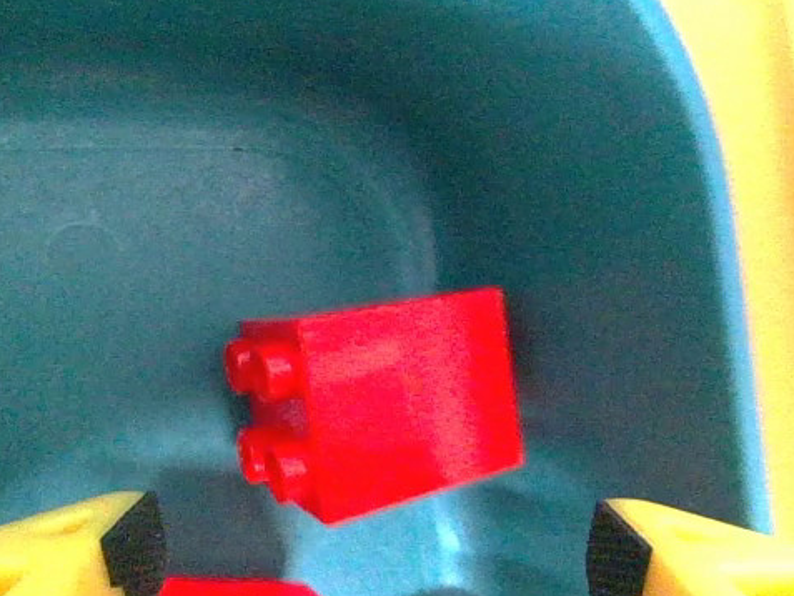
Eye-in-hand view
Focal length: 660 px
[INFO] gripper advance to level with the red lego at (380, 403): 0.6 in.
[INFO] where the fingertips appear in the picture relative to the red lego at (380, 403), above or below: Below.
